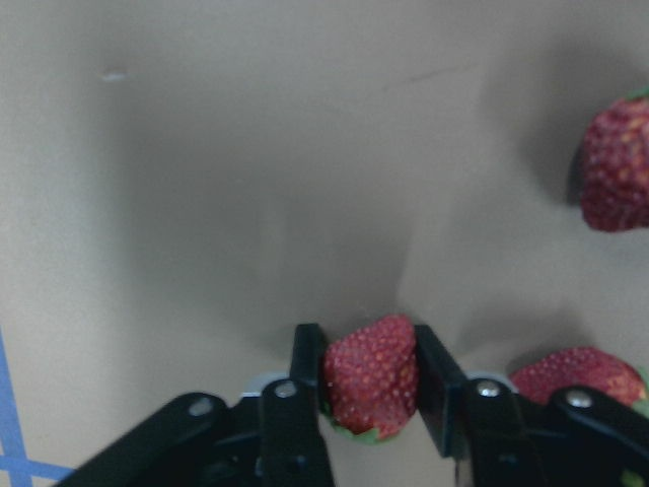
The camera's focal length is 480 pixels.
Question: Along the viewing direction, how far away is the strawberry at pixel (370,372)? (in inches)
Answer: In camera coordinates, the strawberry at pixel (370,372) has a depth of 5.1 in.

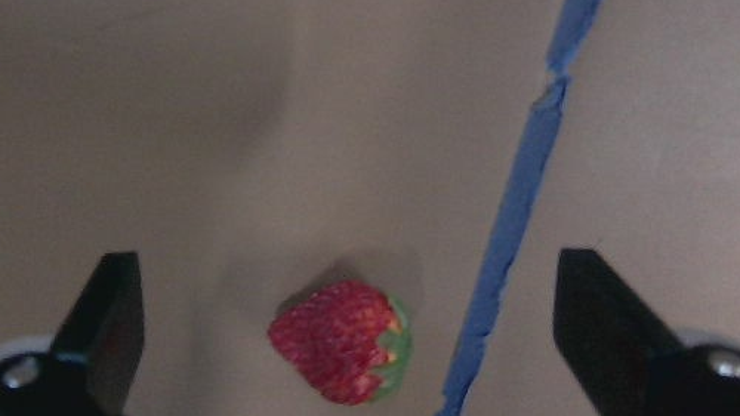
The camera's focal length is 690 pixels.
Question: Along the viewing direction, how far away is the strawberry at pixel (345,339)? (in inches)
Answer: In camera coordinates, the strawberry at pixel (345,339) has a depth of 7.0 in.

